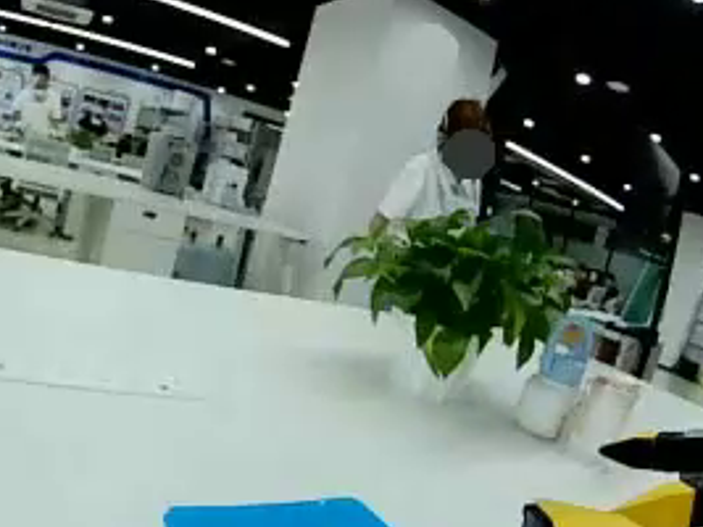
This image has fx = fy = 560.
> Which is nearest the camera out of the surface at x=330, y=80 and the surface at x=398, y=264?
The surface at x=398, y=264
> Which is nearest the camera out of the surface at x=40, y=320 and the surface at x=593, y=246?
The surface at x=40, y=320
> Which is nearest the camera out of the surface at x=22, y=96 and the surface at x=122, y=227?
The surface at x=122, y=227
> Please report the distance between the lens and the surface at x=3, y=330. Use metres. A rough figure will do.
Around 0.6 m
